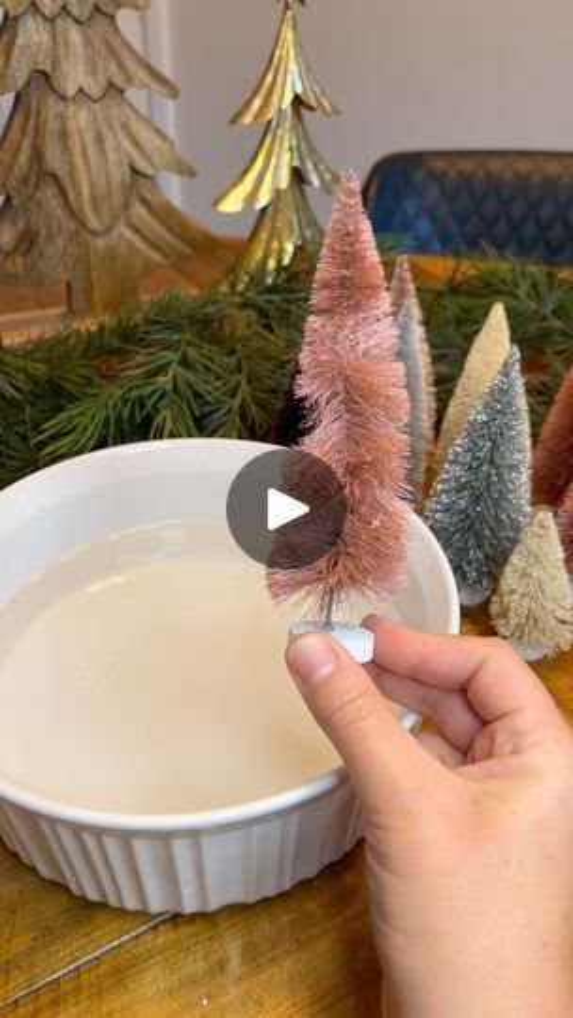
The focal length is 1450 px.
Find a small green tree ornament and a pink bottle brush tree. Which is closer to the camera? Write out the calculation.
Small green tree ornament: pixel (485, 487), depth: about 68.2 cm
Pink bottle brush tree: pixel (355, 417), depth: about 50.2 cm
Comparison: 50.2 < 68.2
Closer: pink bottle brush tree
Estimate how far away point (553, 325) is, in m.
0.886
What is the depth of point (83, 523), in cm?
69.9
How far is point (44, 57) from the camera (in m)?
0.774
